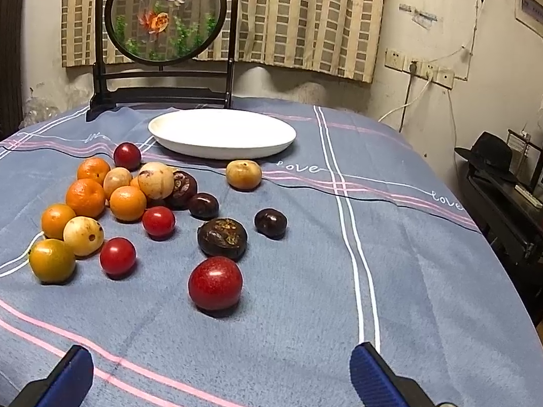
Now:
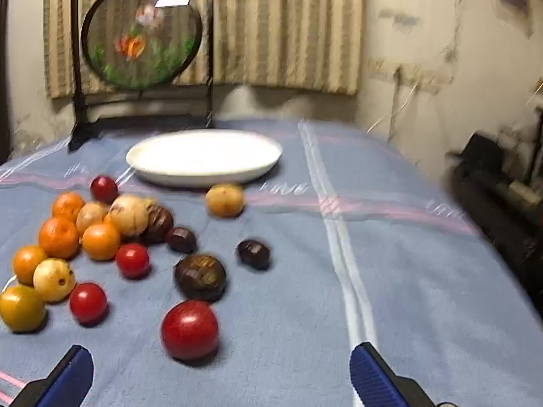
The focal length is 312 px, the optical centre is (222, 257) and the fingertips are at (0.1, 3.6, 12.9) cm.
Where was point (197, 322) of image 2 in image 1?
[224, 275]
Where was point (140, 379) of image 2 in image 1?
[169, 325]
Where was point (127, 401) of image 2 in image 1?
[158, 343]
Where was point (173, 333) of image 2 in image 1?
[201, 285]
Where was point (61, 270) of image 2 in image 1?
[92, 226]
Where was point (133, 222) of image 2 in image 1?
[160, 185]
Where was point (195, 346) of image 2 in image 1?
[220, 298]
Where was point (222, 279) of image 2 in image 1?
[243, 241]
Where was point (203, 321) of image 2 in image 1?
[229, 275]
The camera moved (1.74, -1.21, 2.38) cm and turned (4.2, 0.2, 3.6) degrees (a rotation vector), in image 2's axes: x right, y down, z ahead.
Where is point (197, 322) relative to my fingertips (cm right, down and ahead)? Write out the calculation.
Same point in image 1: (224, 275)
Lens distortion: small
Corrected for the turn = (224, 275) rotated by (-4.2, -0.2, -3.6) degrees = (225, 298)
Parallax in x = 225 − 197 = 28 px
Pixels from centre = 225 − 222 = 3 px
Depth = (focal length × move right − pixels from centre × move ahead) ÷ parallax = (312 × 1.74 − 3 × 2.38) ÷ 28 = (542.88 − 7.14) ÷ 28 = 535.74 ÷ 28 = 19.1 cm
Right of the camera = (x − centre x) × depth ÷ focal length = (197 − 222) × 19.1 ÷ 312 = -1.5 cm
Down from the camera = (y − centre y) × depth ÷ focal length = (322 − 257) × 19.1 ÷ 312 = 4.0 cm
From the fingertips = (right, down, depth) − fingertips = (-1.5, 4.0, 19.1) − (0.1, 3.6, 12.9) = (-1.6, 0.4, 6.2) cm
Is that point where the fingertips would close? no
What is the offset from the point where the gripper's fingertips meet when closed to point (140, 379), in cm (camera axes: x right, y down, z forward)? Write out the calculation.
Same point in image 1: (169, 325)
Lens distortion: too large to triangulate
Depth ≈ 17.7 cm
Right of the camera ≈ -5.1 cm
Down from the camera ≈ 7.5 cm
From the fingertips = (right, down, depth) − fingertips = (-5.1, 7.5, 17.7) − (0.1, 3.6, 12.9) = (-5.2, 3.9, 4.8) cm
Is that point where the fingertips would close? no
